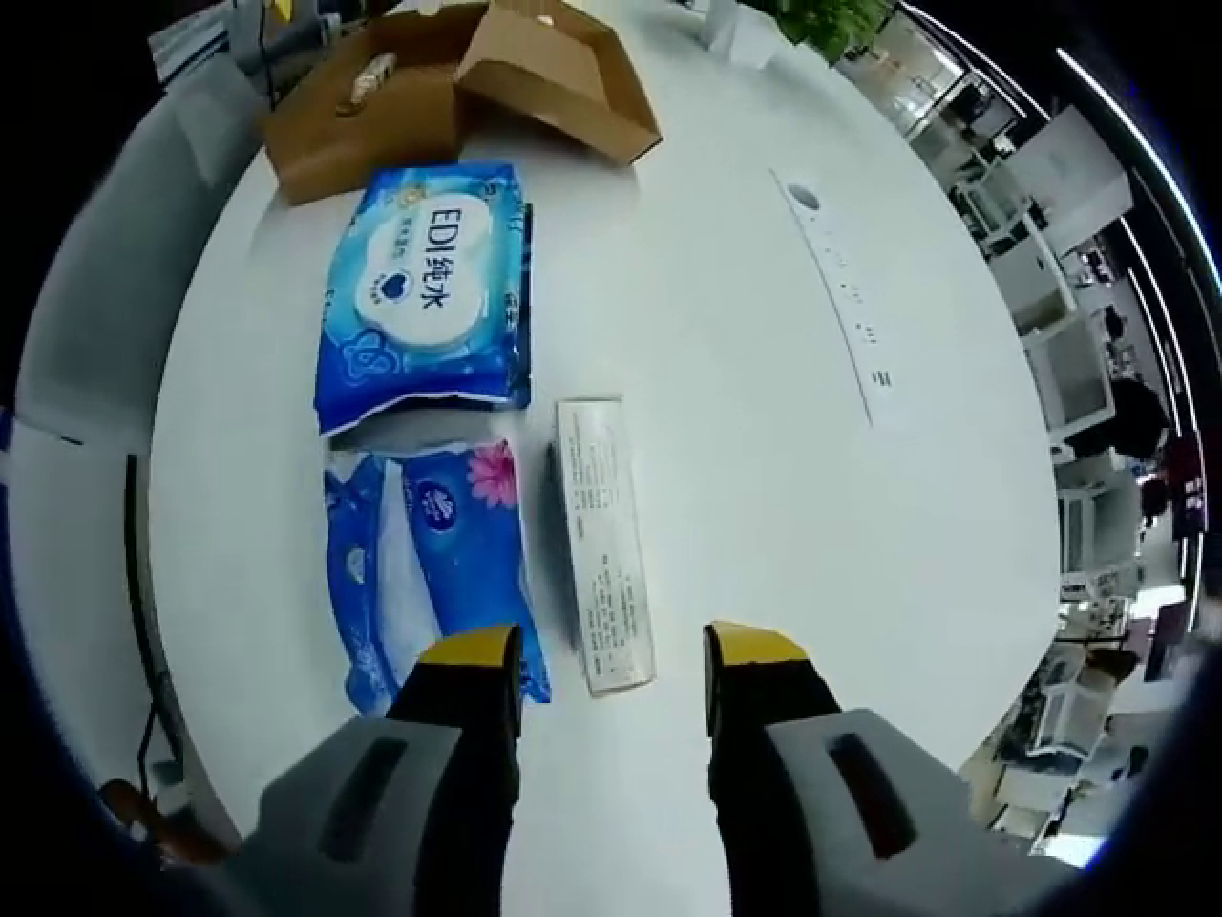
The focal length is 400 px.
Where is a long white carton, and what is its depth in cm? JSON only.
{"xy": [592, 434], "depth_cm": 15.8}
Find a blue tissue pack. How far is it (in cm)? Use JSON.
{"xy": [430, 268], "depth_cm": 18.3}
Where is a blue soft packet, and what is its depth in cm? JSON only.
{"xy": [461, 488], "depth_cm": 15.9}
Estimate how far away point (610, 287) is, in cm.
24.8
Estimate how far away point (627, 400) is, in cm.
23.3
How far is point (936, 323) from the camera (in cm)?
34.2
